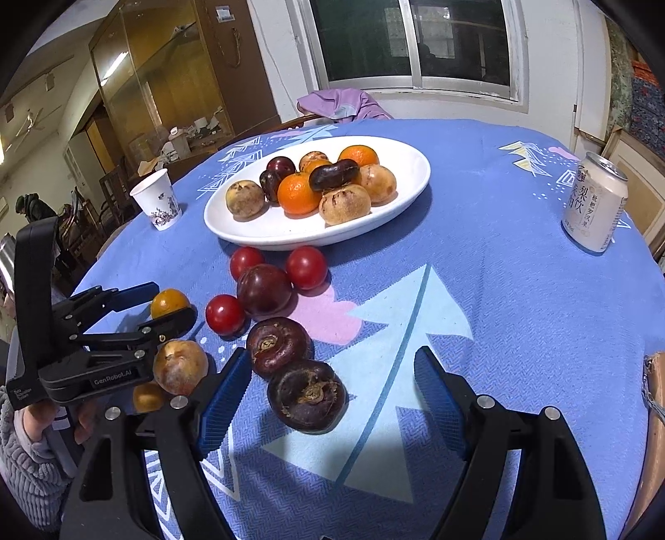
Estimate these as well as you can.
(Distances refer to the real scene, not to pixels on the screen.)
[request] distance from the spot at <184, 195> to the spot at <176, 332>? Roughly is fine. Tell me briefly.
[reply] ~38 centimeters
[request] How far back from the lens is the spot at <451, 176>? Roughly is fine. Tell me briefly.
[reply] I'd say 28 centimeters.
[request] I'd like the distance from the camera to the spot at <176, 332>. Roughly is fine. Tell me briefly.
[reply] About 16 centimeters.
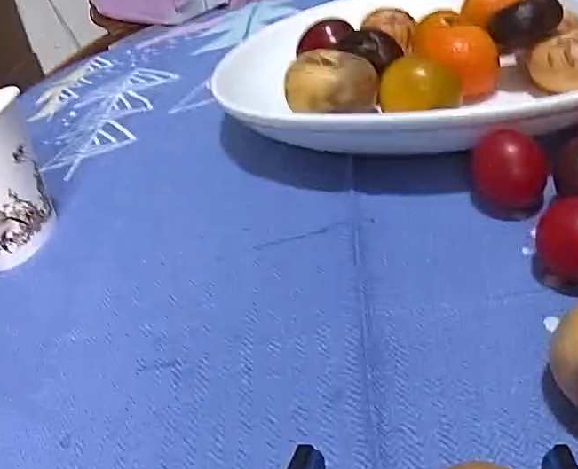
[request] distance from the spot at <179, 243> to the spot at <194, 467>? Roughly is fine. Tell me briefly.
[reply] ~12 centimeters
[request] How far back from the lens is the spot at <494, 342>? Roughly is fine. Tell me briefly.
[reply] I'd say 16 centimeters.
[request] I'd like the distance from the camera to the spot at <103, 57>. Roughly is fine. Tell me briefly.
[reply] About 59 centimeters.
